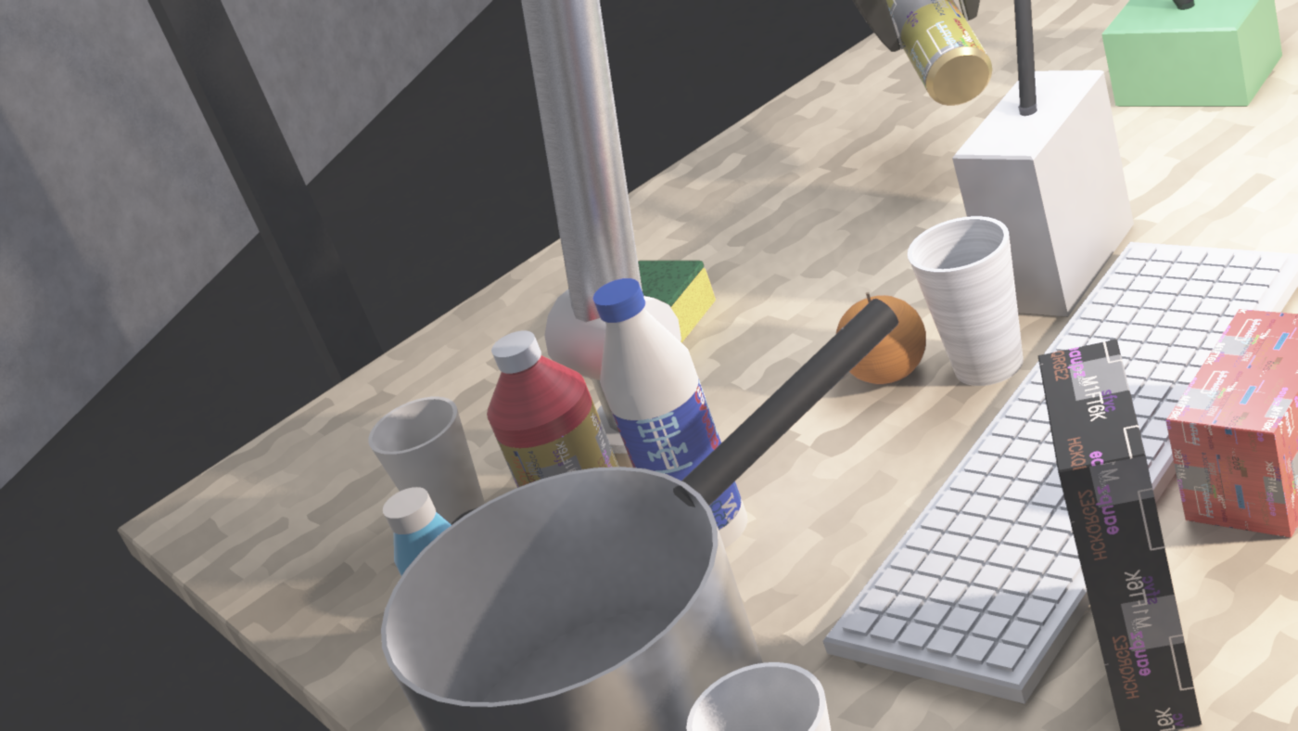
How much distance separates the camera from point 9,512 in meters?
3.551

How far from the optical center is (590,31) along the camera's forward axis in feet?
3.808

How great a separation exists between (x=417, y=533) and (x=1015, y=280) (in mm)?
467

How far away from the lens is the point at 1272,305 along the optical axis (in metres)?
1.200

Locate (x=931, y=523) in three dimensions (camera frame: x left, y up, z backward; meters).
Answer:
(-0.173, -0.097, -1.116)

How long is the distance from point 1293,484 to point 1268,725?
0.529ft

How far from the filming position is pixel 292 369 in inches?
145.02

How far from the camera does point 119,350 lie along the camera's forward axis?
12.899 ft

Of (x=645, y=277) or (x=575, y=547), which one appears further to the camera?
(x=645, y=277)

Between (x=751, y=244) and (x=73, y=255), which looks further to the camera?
(x=73, y=255)

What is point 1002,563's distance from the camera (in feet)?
3.494

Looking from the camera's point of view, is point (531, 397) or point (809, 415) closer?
point (531, 397)

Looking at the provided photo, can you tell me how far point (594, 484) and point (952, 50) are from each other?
0.492m

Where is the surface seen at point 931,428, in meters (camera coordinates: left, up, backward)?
(-0.191, -0.042, -1.227)

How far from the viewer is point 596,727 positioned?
37.50 inches

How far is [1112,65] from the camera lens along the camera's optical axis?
1499 millimetres

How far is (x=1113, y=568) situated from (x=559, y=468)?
1.402 feet
